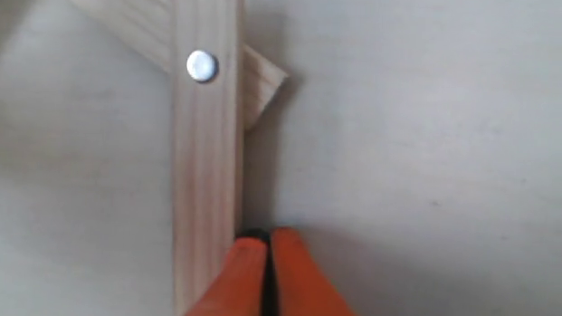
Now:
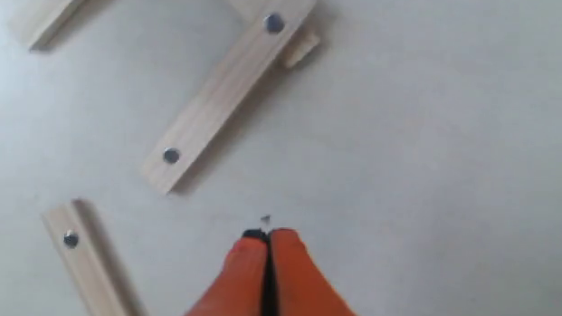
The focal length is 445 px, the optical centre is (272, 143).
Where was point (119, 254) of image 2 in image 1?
out of view
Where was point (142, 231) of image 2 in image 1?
out of view
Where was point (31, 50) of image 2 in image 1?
out of view
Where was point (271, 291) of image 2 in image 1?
on the gripper
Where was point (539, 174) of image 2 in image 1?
out of view
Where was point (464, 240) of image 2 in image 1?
out of view
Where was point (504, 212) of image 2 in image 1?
out of view
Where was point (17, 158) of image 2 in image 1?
out of view
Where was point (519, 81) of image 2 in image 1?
out of view
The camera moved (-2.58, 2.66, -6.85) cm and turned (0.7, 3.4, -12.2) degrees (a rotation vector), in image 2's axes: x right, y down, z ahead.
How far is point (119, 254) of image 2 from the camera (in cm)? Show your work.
Same point in image 1: out of view, so can't triangulate
Depth by eye ≈ 21.2 cm
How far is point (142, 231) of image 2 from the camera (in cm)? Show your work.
Same point in image 1: out of view, so can't triangulate
Depth by eye ≈ 21.0 cm
